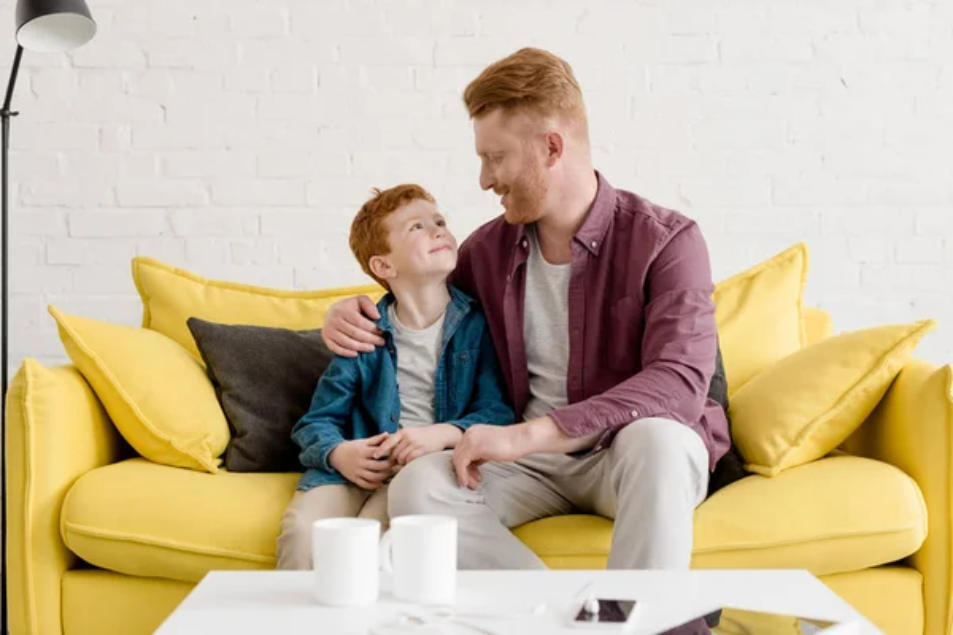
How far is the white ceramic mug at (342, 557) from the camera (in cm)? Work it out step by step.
Edges: (346, 518), (346, 606)
Physical size ≈ 10.2 cm
Size in the image = 606 − 518 = 88 px
Focal length ≈ 1150 px
Distance from the camera = focal length × physical size ÷ size in the image = 1150 × 10.2 ÷ 88 = 133.3 cm
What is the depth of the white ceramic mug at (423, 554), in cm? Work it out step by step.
Edges: (419, 515), (419, 603)
Physical size ≈ 10.2 cm
Size in the image = 603 − 515 = 88 px
Distance from the camera = focal length × physical size ÷ size in the image = 1150 × 10.2 ÷ 88 = 133.3 cm
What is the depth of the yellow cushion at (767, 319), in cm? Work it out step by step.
Edges: (802, 243), (729, 394)
Physical size ≈ 38.5 cm
Size in the image = √((802 − 729)² + (394 − 243)²) = 168 px
Distance from the camera = focal length × physical size ÷ size in the image = 1150 × 38.5 ÷ 168 = 263.5 cm
